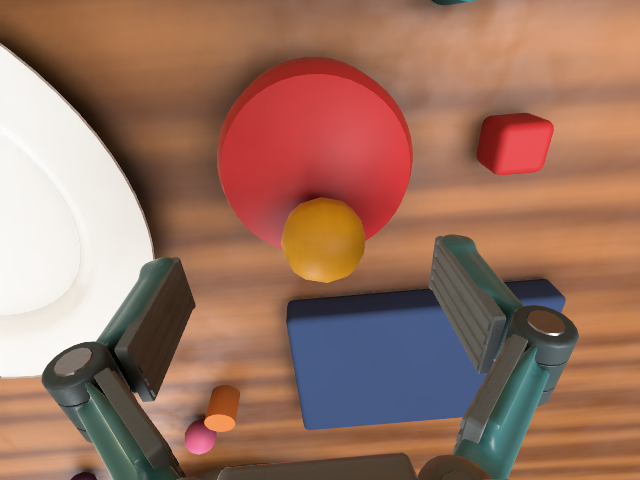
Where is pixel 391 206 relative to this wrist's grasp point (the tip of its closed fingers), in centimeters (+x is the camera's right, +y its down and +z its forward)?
(4.1, -2.9, 4.0)

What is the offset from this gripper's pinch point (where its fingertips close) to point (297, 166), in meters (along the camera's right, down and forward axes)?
(-0.006, -0.045, 0.017)

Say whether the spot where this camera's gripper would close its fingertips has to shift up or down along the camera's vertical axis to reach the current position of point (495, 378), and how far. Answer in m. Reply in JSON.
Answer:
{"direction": "down", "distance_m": 0.019}

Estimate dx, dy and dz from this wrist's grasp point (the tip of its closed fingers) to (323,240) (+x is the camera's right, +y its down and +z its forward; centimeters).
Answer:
(0.5, -1.2, -0.2)

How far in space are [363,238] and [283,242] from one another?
0.114ft

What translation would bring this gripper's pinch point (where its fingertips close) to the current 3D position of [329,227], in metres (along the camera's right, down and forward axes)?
(0.008, -0.017, -0.001)

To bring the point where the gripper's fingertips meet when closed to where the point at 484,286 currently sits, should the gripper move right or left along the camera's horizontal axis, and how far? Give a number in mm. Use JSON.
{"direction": "right", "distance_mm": 53}

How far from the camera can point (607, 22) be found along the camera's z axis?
173 mm

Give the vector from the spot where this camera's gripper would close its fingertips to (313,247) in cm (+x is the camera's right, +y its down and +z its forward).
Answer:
(0.1, -0.9, -0.1)

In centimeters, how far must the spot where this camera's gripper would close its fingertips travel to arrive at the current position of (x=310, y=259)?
0.5

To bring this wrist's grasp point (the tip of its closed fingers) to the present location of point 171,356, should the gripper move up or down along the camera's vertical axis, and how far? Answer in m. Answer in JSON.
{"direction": "down", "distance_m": 0.027}

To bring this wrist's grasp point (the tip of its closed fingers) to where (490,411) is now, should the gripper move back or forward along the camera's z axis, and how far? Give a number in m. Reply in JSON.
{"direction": "back", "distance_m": 0.065}

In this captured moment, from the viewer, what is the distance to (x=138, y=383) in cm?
9.9

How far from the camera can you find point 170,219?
0.220 metres

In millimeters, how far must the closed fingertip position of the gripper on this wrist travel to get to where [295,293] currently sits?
126

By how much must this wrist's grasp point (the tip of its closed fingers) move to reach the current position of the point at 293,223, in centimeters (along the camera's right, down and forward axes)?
(-0.7, -1.9, 0.5)

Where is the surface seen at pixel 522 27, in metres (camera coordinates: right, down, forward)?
(0.102, -0.107, 0.172)

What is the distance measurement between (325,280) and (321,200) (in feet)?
0.112

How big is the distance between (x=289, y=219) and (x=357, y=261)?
0.112 ft

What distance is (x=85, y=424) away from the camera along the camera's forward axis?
8.2cm
